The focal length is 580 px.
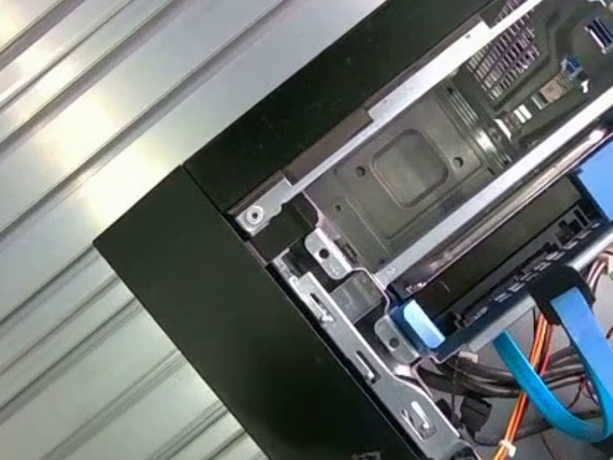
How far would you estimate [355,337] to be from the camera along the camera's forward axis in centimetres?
17.4

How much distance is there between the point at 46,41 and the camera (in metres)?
0.36

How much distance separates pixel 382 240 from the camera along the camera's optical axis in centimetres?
33.9

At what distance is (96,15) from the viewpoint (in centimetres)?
35.7

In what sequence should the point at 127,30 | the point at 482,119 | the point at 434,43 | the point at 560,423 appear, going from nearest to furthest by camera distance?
the point at 434,43
the point at 560,423
the point at 482,119
the point at 127,30

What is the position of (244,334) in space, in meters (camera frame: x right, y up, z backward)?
(-0.018, -0.031, -0.173)

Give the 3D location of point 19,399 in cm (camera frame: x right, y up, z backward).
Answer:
(-16.9, -10.0, -35.6)

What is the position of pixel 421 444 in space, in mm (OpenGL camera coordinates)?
(35, -66, -173)

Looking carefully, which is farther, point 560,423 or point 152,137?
point 152,137

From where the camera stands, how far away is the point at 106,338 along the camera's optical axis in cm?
35.4

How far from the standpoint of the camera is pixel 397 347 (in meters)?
0.18

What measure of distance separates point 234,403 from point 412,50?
11.6cm

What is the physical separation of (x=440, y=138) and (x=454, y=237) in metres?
0.16

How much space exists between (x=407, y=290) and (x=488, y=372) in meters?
0.10

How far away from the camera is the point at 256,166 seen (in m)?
0.17

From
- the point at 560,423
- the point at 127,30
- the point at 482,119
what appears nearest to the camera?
the point at 560,423

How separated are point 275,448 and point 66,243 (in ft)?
0.76

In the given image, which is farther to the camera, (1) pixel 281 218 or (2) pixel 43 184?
(2) pixel 43 184

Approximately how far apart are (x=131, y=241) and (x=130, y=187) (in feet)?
0.62

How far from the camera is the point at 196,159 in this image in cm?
17.4

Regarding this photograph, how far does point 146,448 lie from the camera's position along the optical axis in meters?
0.35

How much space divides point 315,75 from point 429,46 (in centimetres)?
3.4

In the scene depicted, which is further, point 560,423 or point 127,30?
point 127,30
